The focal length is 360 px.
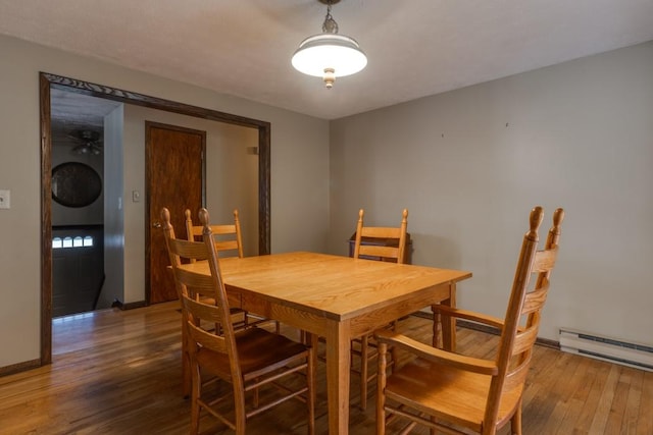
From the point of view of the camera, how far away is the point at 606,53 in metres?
2.60

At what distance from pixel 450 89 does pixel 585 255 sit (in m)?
1.82

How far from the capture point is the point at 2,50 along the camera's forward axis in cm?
233

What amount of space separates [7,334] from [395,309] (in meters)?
2.57

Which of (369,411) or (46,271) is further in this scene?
(46,271)

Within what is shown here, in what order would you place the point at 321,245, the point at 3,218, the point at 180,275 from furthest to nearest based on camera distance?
the point at 321,245, the point at 3,218, the point at 180,275

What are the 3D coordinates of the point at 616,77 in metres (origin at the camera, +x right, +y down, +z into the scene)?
(2.08, -1.00, 2.56)

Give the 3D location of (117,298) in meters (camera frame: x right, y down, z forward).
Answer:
(-2.36, 0.92, 4.05)

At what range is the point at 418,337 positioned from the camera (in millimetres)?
3045

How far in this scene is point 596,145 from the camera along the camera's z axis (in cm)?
263

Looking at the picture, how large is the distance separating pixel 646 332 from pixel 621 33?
201cm

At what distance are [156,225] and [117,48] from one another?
2082mm

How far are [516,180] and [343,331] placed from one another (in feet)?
8.18

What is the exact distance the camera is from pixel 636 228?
8.15 feet

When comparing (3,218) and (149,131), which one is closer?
(3,218)

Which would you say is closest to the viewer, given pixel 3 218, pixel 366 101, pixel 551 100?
pixel 3 218

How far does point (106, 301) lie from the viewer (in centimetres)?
469

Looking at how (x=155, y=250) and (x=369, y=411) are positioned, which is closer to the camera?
(x=369, y=411)

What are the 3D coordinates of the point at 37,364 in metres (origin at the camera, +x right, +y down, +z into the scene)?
(-1.97, 1.00, 2.44)

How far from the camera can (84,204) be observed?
6023 mm

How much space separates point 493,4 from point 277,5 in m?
1.20

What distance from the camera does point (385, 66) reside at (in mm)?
2846

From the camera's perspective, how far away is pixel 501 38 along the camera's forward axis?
2.37m
